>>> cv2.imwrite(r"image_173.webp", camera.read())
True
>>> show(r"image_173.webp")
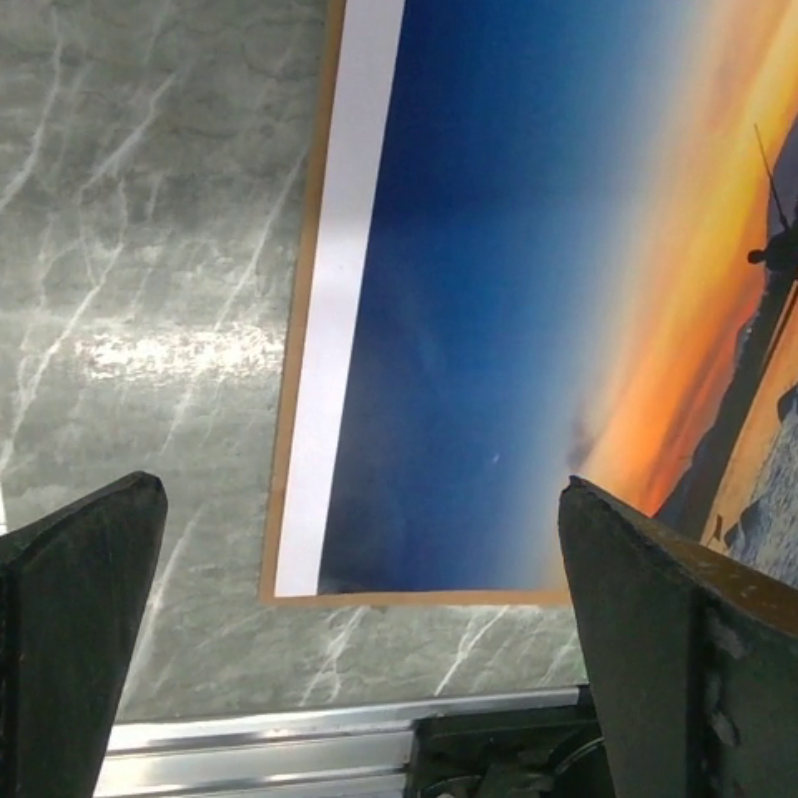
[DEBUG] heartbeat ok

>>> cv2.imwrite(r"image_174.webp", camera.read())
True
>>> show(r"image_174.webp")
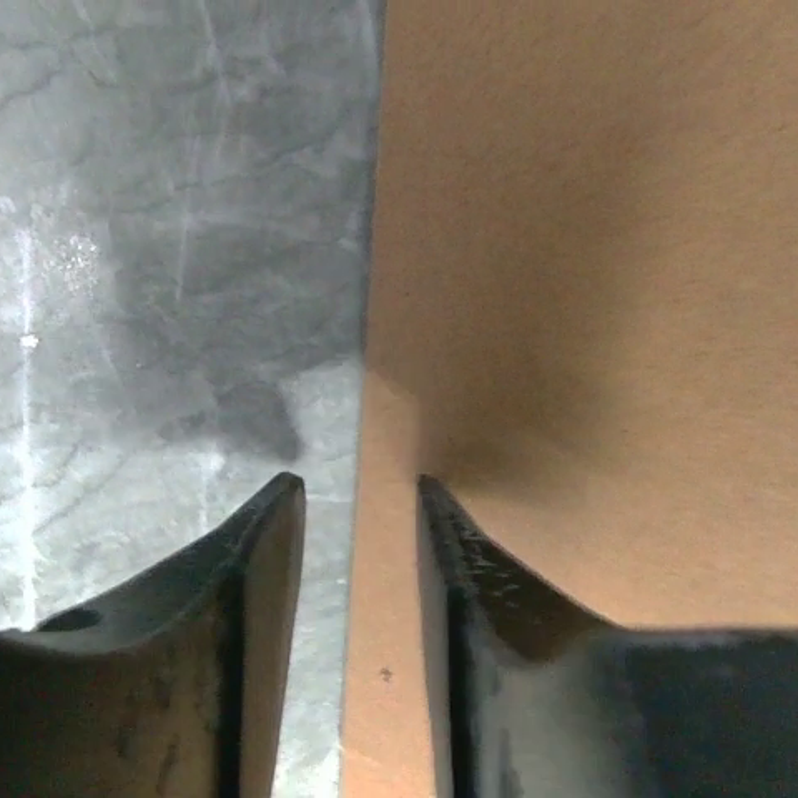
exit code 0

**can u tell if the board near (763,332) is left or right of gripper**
Right

